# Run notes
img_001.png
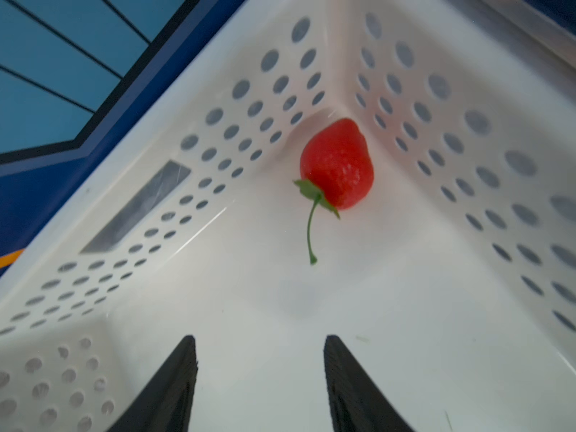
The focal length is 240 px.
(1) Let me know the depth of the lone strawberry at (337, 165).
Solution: 12.2 centimetres
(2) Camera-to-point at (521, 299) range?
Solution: 12.3 centimetres
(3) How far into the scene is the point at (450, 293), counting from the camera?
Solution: 13.4 centimetres
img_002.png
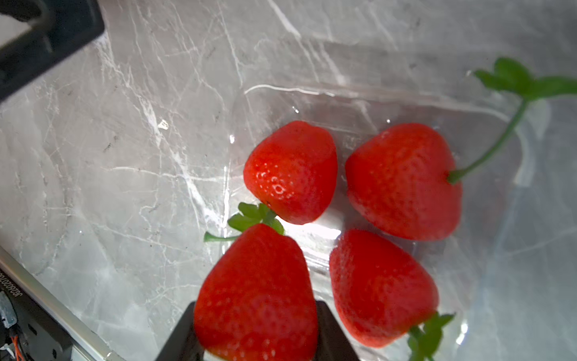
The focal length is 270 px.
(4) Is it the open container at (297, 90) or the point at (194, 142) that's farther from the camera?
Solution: The point at (194, 142)
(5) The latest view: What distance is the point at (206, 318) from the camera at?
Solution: 7.4 centimetres
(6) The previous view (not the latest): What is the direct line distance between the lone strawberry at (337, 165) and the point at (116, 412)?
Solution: 21.3 centimetres
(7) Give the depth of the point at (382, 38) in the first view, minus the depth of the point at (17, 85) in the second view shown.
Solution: 2.6 centimetres
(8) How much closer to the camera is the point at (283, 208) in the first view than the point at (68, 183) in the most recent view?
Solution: 4.3 centimetres
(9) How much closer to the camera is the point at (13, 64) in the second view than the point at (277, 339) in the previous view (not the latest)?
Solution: 8.8 centimetres
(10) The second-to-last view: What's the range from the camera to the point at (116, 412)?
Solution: 15.9 centimetres
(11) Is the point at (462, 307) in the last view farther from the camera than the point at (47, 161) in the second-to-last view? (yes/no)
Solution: No
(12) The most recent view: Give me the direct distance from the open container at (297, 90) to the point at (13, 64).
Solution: 10.5 centimetres
